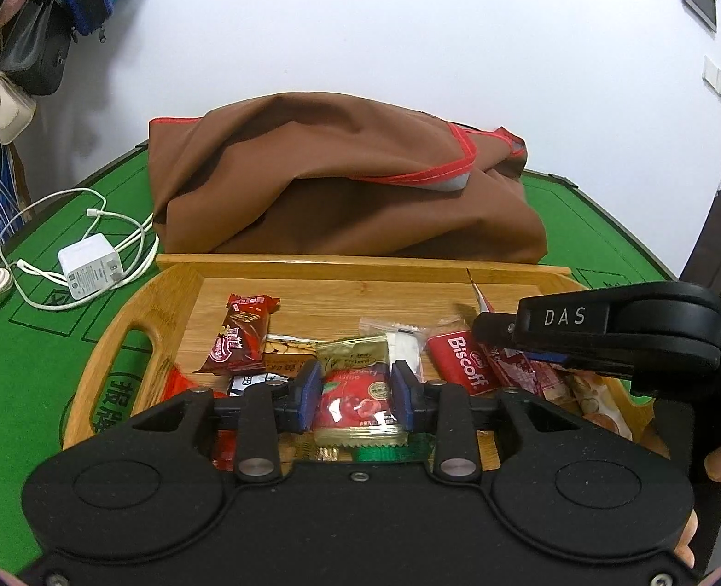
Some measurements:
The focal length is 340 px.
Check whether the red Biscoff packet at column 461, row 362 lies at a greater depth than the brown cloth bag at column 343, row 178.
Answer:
no
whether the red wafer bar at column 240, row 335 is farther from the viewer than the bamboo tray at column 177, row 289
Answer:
no
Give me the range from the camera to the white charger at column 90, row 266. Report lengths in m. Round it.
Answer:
Its depth is about 0.22 m.
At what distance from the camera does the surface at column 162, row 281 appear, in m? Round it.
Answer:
Close to 0.21 m.
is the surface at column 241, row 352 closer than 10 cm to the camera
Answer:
no
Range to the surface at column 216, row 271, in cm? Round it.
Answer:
25 cm or so.
